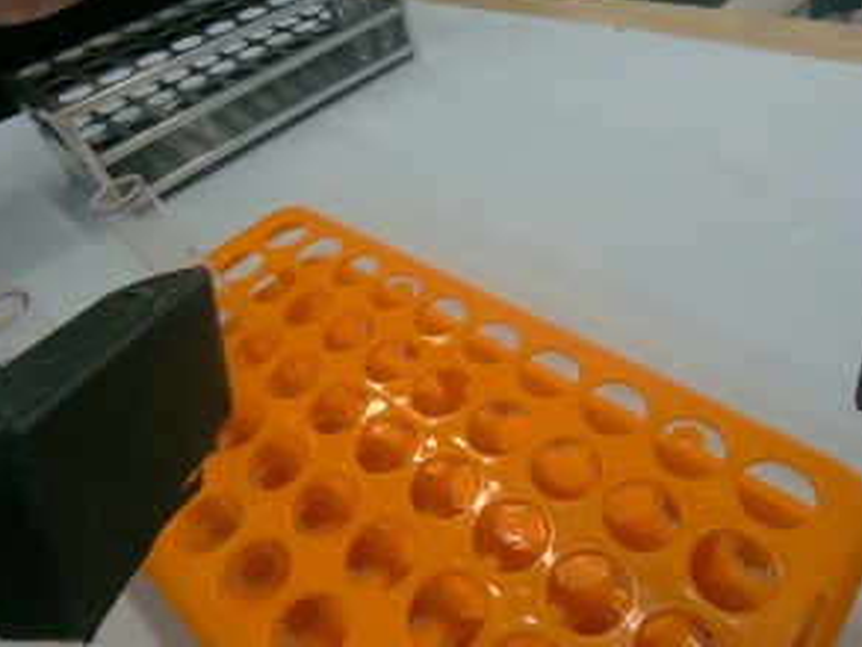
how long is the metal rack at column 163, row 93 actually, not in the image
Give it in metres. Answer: Best guess, 0.248m.
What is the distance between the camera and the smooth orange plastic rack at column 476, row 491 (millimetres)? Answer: About 165mm.
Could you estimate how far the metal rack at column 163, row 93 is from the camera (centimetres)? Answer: Estimated at 37.9cm.
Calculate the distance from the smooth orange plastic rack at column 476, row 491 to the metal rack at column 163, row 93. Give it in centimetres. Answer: Straight line: 33.4cm.
